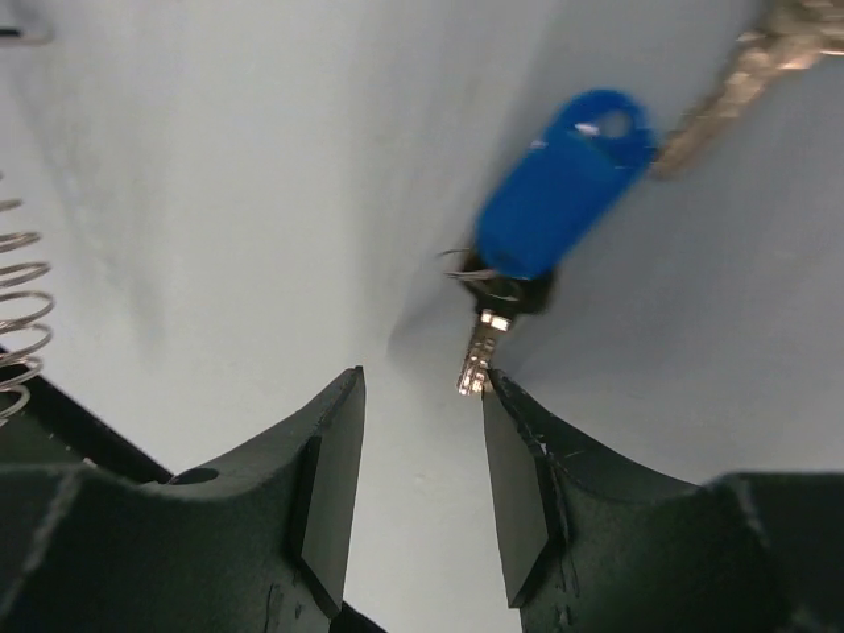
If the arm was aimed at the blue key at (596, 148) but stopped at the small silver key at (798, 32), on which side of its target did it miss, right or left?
right

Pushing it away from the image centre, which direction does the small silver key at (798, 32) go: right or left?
right

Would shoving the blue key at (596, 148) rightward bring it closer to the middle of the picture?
no

